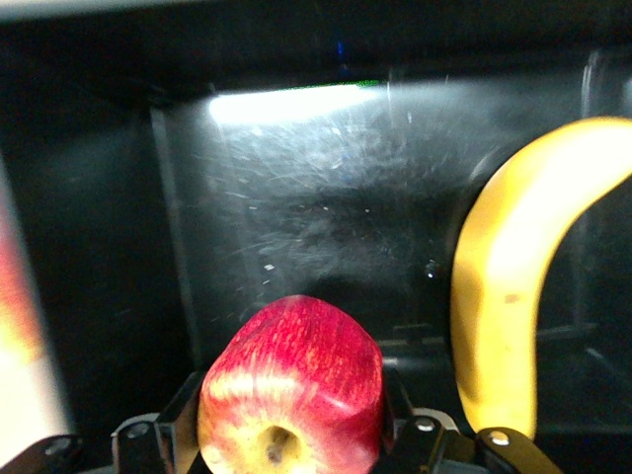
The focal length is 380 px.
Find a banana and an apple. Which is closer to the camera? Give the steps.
Banana: pixel (523, 212), depth ≈ 17.3 cm
Apple: pixel (292, 395), depth ≈ 11.2 cm
Comparison: 11.2 < 17.3
Answer: apple
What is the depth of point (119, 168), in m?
0.182
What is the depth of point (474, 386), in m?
0.201
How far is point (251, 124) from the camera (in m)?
0.208
